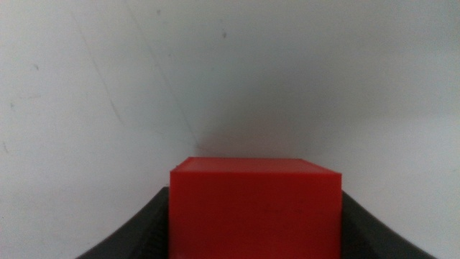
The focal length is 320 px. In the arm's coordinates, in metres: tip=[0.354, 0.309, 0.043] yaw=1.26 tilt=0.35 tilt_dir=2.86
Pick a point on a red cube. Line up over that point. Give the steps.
Red cube: at (253, 209)
Where the gripper would land: (248, 215)
Gap right in the picture ~ 0.001 m
Gap up in the picture ~ 0.007 m
Picture right, in the arm's axes = (cos(yaw), sin(yaw)) = (cos(1.26), sin(1.26)) = (0.306, 0.952)
Picture up, in the arm's axes = (-sin(yaw), cos(yaw)) = (-0.952, 0.306)
Move = gap right * picture right + gap up * picture up = 0.001 * (0.306, 0.952) + 0.007 * (-0.952, 0.306) = (-0.006, 0.003) m
Goal = tip + move = (0.354, 0.309) + (-0.006, 0.003) = (0.348, 0.312) m
Length of the move = sqrt((-0.006)**2 + 0.003**2) = 0.007 m
Lined up to begin with (within 0.02 m)? 0.007 < 0.02, so yes
